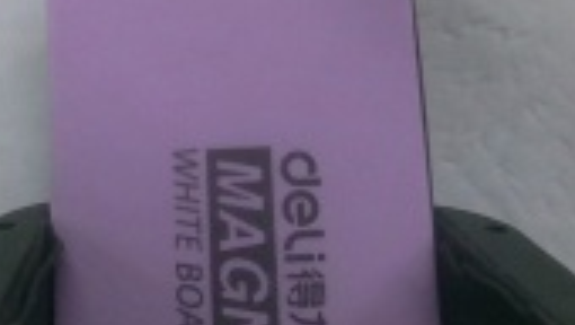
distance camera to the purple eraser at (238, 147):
8 cm
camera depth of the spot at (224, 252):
8 cm
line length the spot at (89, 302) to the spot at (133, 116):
2 cm
